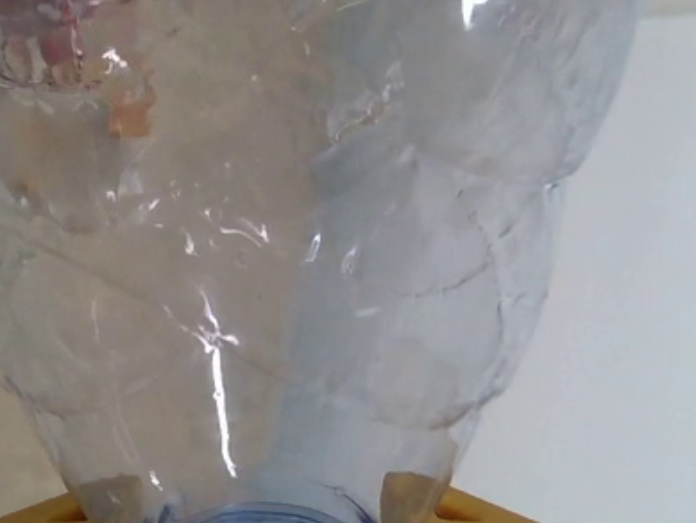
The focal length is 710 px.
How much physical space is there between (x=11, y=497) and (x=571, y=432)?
45.7 centimetres

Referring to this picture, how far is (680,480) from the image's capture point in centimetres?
59.4

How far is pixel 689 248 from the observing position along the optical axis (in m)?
0.62

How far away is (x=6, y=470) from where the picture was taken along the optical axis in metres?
0.36

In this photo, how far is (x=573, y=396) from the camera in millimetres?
634

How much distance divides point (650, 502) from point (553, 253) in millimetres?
215

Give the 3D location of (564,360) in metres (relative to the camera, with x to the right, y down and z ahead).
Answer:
(0.186, 0.086, 0.642)

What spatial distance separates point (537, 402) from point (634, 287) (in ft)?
0.42

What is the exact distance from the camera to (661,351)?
0.62 m

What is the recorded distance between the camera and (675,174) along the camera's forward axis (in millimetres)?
638

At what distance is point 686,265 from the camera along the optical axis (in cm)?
62.2

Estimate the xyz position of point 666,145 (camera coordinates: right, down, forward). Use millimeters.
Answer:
(273, -100, 645)

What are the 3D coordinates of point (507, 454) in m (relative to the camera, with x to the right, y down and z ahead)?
(0.138, 0.170, 0.644)

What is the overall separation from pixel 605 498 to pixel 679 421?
0.09 meters

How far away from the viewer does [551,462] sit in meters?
0.63

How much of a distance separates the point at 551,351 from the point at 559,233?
0.347 ft

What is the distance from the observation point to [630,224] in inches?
25.32
